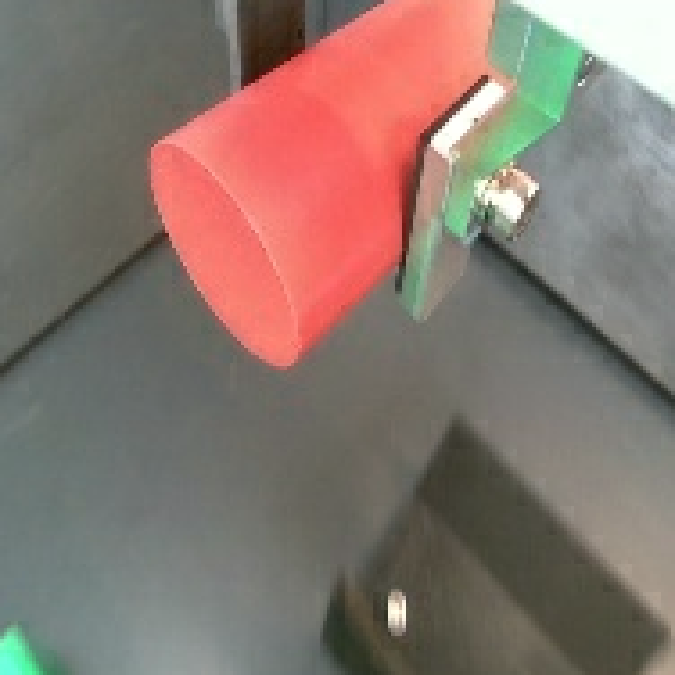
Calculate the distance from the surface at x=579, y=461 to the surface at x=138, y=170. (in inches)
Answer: Approximately 11.9 inches.
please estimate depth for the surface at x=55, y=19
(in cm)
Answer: Approximately 31.5 centimeters.
